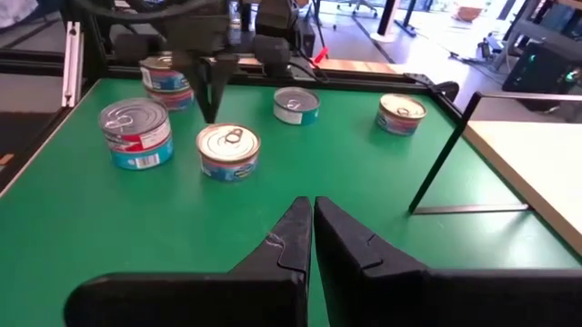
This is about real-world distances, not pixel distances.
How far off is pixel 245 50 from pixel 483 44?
4307 millimetres

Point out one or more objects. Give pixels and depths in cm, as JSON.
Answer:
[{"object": "gold-topped can", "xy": [228, 149], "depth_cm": 39.1}]

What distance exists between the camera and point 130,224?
33.5cm

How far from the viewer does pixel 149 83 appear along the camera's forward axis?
48.2cm

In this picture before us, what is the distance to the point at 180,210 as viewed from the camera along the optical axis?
359 mm

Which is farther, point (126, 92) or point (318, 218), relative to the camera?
point (126, 92)

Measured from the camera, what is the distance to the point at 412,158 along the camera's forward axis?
497 millimetres

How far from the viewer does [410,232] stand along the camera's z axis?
37.4 centimetres

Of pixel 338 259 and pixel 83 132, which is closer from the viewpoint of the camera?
pixel 338 259

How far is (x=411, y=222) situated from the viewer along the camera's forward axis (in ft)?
1.273

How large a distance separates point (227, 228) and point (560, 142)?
1.193 feet

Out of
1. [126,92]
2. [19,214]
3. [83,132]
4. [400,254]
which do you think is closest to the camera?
[400,254]

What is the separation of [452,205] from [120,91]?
1.963 feet

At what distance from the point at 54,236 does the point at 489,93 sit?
0.473m

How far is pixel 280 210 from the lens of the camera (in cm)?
37.8

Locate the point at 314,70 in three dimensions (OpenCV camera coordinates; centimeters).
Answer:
(5.6, -20.7, 67.1)

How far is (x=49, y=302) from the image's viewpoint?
0.866 feet

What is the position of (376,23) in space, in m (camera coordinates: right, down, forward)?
(1.294, -2.067, 4.398)
